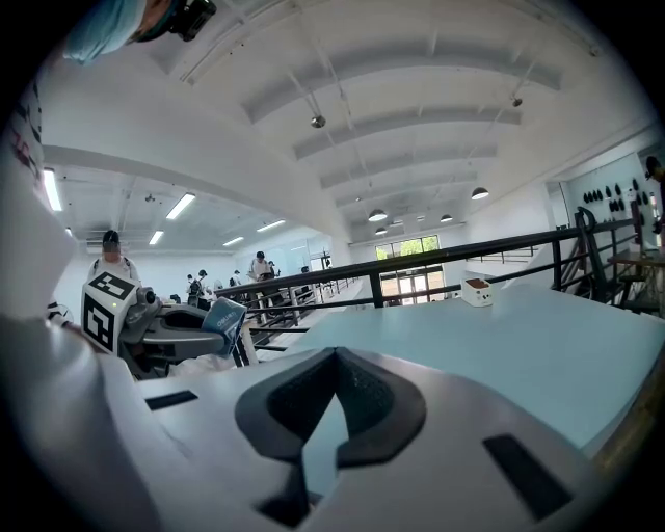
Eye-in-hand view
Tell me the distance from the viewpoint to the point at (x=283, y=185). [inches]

approximately 99.2 inches

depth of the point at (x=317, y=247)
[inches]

approximately 184.4 inches

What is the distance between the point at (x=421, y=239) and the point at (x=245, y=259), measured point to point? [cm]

approximately 622.9 centimetres

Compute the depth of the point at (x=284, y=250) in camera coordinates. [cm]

approximately 474.3 centimetres

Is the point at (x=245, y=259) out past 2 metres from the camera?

yes

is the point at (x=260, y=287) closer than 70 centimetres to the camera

no

